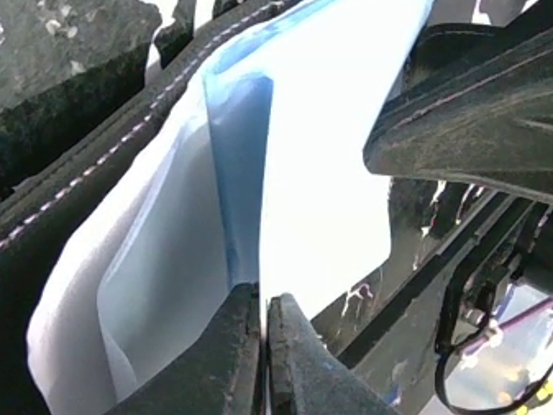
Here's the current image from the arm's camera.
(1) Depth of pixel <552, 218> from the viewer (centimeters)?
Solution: ~42.4 centimetres
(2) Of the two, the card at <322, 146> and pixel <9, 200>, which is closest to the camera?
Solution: Pixel <9, 200>
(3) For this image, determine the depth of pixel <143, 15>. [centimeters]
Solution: ~12.0 centimetres
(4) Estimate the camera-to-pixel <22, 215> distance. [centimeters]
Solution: ~11.3 centimetres
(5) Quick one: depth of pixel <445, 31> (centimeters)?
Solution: ~20.5 centimetres
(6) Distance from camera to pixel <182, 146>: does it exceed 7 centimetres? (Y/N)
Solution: Y
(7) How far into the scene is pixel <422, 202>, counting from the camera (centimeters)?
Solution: ~27.6 centimetres
